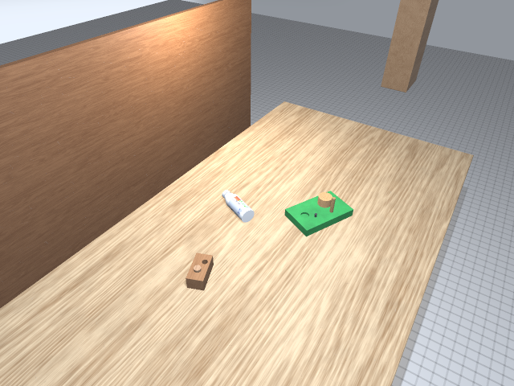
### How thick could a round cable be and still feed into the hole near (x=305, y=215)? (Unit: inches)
1.1 in

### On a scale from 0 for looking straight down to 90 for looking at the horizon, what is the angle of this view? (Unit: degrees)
52°

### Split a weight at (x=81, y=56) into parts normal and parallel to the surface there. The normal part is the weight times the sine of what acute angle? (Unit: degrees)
0°

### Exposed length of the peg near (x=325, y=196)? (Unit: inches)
1.2 in

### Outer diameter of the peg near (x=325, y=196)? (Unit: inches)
1.8 in

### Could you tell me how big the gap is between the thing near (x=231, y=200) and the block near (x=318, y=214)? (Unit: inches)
4.2 in

